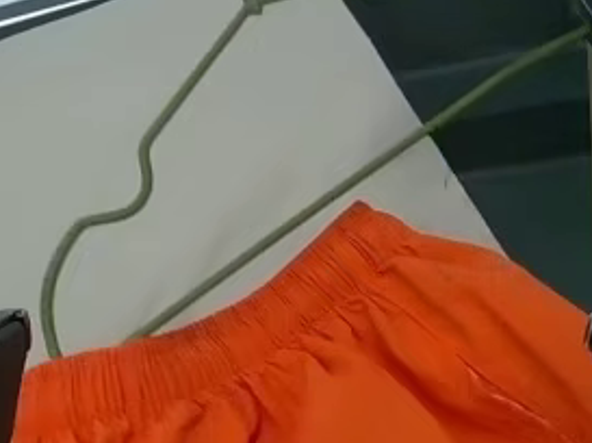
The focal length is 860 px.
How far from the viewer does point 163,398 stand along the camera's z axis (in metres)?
0.330

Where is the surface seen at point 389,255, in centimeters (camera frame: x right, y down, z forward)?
(3.8, 1.4, 35.8)

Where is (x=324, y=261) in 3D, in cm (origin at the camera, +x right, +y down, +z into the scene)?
(1.2, 1.7, 36.9)

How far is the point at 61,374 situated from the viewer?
1.127ft

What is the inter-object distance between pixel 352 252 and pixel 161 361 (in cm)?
9.3

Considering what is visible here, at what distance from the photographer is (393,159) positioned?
45.1 cm

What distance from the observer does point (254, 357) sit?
13.47 inches

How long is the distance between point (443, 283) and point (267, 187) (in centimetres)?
15.2

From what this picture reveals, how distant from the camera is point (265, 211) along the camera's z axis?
448 millimetres

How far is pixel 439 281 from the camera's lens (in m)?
0.338

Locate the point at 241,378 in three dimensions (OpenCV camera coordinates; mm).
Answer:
(-22, 63, 335)

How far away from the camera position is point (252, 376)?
33.5 centimetres

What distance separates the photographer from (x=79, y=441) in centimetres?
31.9

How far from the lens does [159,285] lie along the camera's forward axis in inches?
16.73

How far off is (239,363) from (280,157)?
170mm
